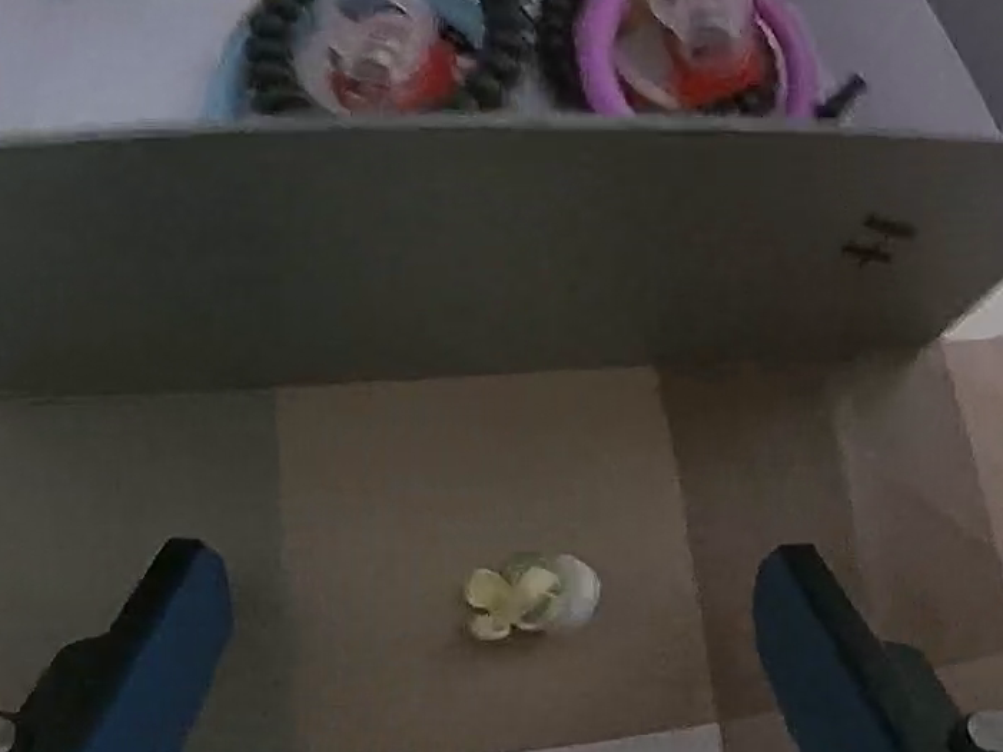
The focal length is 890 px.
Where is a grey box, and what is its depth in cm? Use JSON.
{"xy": [432, 265], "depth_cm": 11.1}
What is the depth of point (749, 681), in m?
0.13
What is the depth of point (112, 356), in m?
0.12
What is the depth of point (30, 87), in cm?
15.0
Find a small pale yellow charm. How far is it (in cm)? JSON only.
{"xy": [532, 601], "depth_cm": 12.3}
